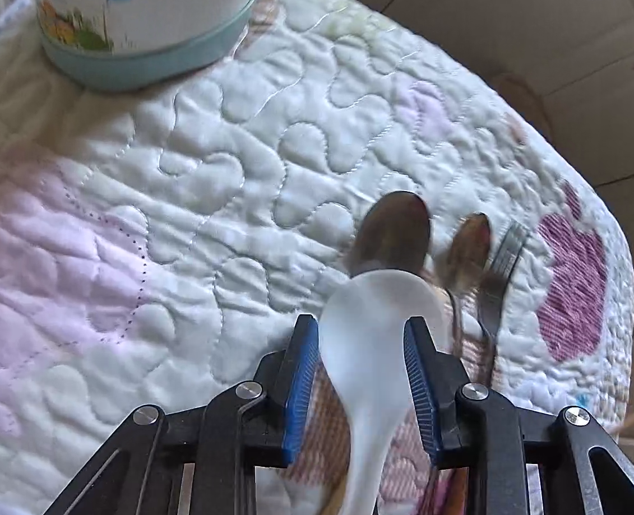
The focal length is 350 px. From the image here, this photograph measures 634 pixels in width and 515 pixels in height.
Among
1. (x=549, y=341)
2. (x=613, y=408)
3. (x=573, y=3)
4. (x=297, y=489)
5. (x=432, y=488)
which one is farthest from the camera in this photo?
(x=573, y=3)

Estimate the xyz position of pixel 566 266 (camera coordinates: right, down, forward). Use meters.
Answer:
(0.183, 0.008, 0.207)

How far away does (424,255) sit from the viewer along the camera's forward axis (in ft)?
0.48

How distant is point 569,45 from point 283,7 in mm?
752

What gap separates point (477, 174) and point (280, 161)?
0.11 metres

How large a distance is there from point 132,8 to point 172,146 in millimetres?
57

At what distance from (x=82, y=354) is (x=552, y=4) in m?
0.84

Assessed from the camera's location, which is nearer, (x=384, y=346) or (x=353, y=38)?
(x=384, y=346)

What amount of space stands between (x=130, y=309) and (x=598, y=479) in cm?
14.3

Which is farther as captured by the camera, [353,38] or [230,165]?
[353,38]

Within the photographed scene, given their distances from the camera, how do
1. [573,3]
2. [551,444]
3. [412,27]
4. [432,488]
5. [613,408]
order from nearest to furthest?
[551,444], [432,488], [613,408], [573,3], [412,27]

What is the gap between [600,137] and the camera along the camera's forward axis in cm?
69.5

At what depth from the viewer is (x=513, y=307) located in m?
0.18

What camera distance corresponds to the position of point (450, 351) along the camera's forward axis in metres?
0.15

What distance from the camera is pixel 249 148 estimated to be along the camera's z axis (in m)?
0.13

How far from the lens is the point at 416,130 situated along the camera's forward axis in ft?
0.53

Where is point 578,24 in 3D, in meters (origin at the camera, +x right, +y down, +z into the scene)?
(0.533, -0.492, 0.441)

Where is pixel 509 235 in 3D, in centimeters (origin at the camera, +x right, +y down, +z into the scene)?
(11.3, -1.2, 18.2)

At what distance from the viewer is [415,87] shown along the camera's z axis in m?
0.17

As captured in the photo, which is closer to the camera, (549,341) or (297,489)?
(297,489)

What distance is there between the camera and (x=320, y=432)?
0.411 feet

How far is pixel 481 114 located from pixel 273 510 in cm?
23.7

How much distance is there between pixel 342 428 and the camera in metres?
0.13
